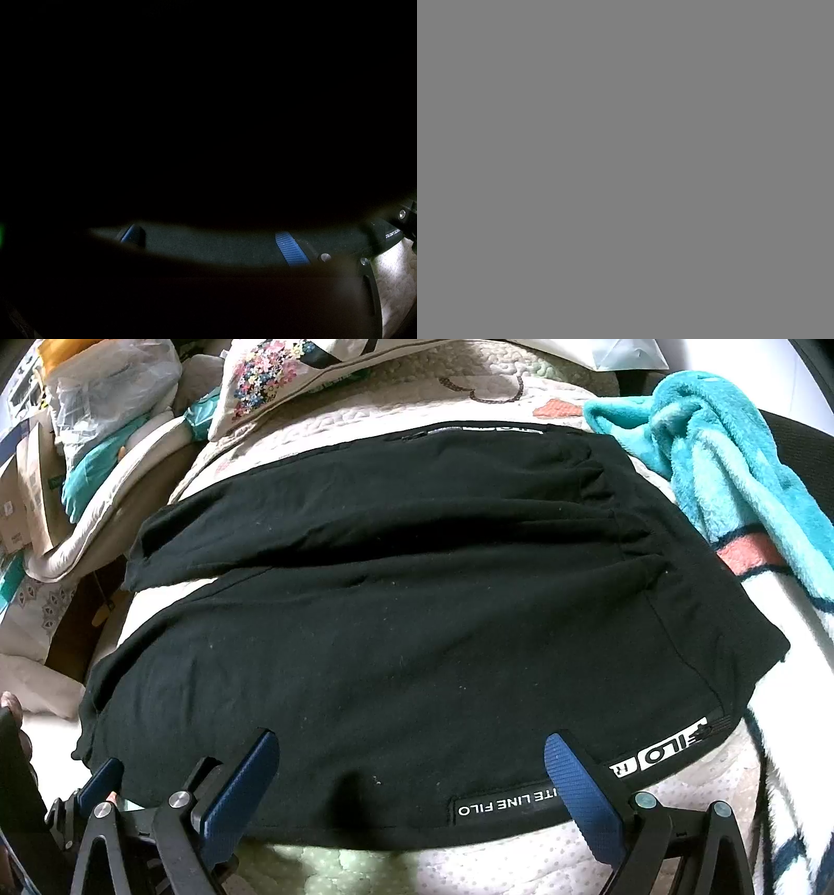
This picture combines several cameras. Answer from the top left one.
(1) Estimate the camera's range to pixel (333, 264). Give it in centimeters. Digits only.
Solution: 5.4
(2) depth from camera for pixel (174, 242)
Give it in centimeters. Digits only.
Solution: 10.0
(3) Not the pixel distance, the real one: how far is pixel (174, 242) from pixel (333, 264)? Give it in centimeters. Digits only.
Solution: 9.8
